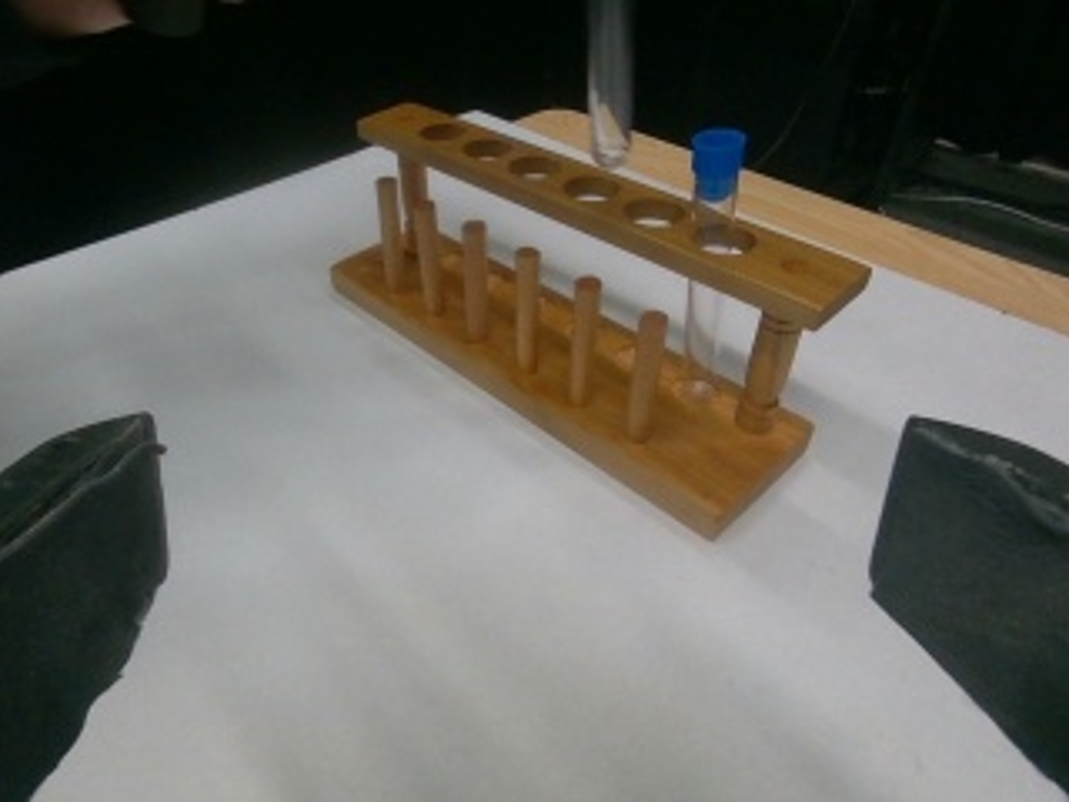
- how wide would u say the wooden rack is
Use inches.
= 4.1
